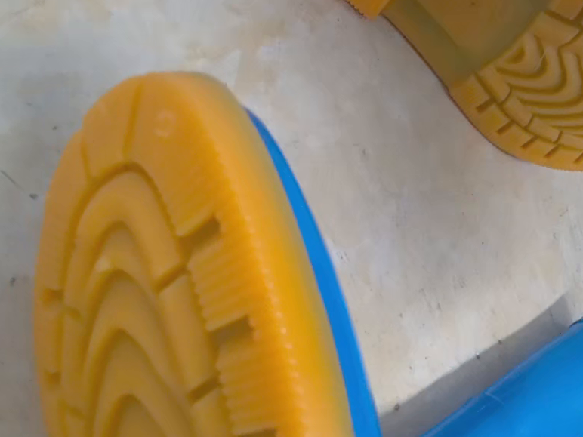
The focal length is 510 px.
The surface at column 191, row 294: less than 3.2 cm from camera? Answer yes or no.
No.
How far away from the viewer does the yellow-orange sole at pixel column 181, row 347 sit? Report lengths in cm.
Approximately 7.7 cm.
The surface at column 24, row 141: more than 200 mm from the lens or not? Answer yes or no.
No.
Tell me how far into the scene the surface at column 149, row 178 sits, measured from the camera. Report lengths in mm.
Approximately 82 mm.
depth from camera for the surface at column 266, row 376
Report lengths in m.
Approximately 0.066 m.
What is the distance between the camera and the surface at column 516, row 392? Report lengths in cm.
Approximately 20.7 cm.
